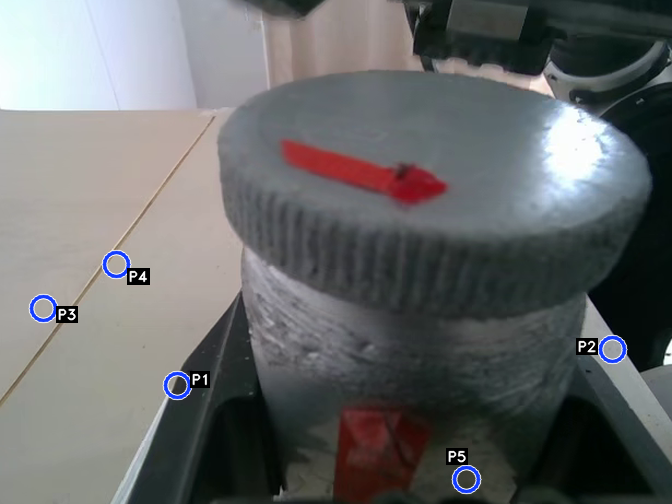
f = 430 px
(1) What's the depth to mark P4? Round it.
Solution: Roughly 0.36 m.
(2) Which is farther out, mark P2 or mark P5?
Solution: My answer is mark P2.
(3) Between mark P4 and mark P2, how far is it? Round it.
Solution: About 0.38 m apart.
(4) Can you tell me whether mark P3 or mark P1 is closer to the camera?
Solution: Mark P1 is closest.
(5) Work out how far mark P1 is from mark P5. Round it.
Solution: 0.04 m or so.
